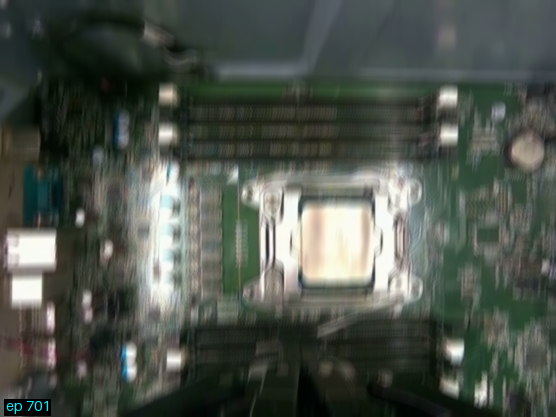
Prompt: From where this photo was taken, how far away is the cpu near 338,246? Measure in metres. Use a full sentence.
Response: The picture puts the cpu near 338,246 at a depth of 0.190 m.

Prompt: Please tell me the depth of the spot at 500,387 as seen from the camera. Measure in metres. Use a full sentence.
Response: The camera is separated from the spot at 500,387 by 0.204 m.

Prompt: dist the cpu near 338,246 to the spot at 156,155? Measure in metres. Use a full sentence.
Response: From the cpu near 338,246 to the spot at 156,155 it is 0.112 m.

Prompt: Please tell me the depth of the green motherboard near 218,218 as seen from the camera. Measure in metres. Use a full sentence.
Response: From the lens, the green motherboard near 218,218 is about 0.187 m away.

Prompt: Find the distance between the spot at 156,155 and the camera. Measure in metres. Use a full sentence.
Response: Seen from the camera, the spot at 156,155 lies at a depth of 0.191 m.

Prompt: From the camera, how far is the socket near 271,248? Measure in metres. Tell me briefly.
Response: The depth at the socket near 271,248 is 0.191 m.

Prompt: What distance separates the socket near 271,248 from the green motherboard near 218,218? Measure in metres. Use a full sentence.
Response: A string stretched from the socket near 271,248 to the green motherboard near 218,218 would measure 0.033 m.

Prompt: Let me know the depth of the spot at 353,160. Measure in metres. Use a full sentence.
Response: From where the picture was taken, the spot at 353,160 is about 0.196 m away.

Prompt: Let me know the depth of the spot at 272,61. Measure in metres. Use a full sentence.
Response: The estimated depth of the spot at 272,61 from the camera is 0.181 m.

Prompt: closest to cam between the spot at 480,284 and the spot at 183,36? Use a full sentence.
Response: Of the two, the spot at 480,284 and the spot at 183,36, the one nearest the camera is the spot at 183,36.

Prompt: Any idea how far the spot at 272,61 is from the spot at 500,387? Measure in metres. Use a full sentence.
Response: A straight line from the spot at 272,61 to the spot at 500,387 would be 0.231 m long.

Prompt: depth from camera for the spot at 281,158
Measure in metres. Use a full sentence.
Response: The distance from the camera to the spot at 281,158 is 0.194 m.

